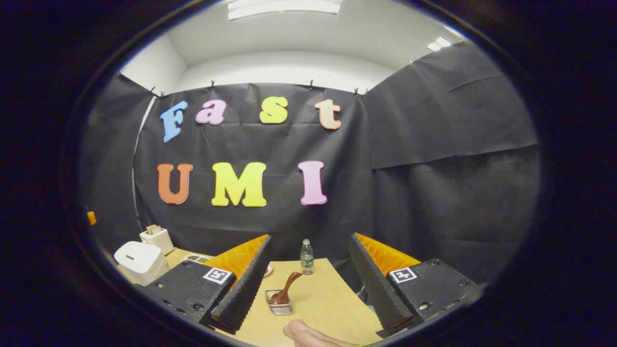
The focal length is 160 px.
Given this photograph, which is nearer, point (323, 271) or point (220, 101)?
point (323, 271)

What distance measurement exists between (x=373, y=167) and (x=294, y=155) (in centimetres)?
53.3

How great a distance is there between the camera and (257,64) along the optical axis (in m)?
1.089

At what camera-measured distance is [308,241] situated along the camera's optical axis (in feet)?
2.054

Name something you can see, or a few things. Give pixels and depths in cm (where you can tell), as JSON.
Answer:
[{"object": "chopstick holder", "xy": [279, 303]}, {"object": "bottle", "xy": [306, 257], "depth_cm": 59.8}, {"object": "rice cooker", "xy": [141, 263]}]

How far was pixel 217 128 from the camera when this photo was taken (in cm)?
83.3

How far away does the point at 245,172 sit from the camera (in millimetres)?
868

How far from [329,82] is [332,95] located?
277 mm

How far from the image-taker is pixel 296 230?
34.69 inches

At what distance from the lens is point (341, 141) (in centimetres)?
98.2

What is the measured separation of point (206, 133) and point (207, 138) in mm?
41

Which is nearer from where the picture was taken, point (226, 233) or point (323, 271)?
point (323, 271)

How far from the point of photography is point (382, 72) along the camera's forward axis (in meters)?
1.445

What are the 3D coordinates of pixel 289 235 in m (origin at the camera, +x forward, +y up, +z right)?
(0.867, -0.403, -0.114)

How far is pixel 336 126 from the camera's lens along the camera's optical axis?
101.4 cm

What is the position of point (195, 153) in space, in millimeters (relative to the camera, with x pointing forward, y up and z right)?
(778, 168, -715)

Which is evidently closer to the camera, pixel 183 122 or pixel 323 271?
pixel 323 271

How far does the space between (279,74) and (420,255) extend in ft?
5.952
